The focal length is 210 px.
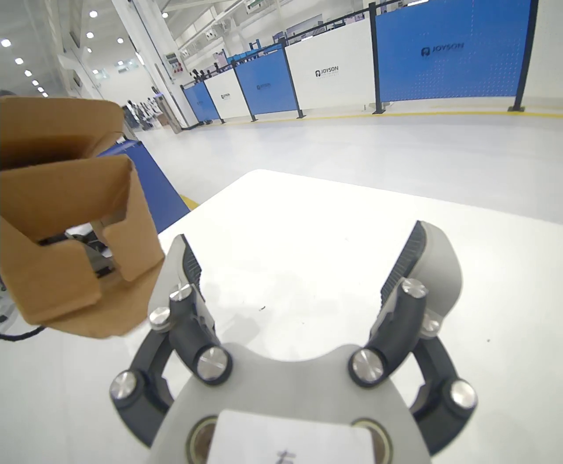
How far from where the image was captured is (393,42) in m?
2.303

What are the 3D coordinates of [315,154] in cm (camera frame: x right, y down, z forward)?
(32.4, -79.1, 249.2)

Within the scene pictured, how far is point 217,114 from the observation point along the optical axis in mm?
5281

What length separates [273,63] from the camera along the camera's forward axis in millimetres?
3597

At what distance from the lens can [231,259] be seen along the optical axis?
471 mm

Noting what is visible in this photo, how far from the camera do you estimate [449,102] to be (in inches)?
92.37

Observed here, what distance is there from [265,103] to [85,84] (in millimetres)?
5023

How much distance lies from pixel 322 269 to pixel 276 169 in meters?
2.238

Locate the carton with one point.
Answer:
(66, 228)

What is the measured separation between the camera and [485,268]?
1.012 feet

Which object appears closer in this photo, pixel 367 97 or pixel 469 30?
pixel 469 30

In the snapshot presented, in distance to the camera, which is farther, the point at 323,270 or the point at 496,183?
the point at 496,183

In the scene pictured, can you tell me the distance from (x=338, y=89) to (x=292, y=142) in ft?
3.583

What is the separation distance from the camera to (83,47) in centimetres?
461.1

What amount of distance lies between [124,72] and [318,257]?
780.2 cm

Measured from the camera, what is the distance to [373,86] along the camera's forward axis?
9.111ft

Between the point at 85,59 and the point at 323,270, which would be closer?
the point at 323,270

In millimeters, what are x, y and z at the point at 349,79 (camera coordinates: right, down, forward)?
(853, -2000, 2933)
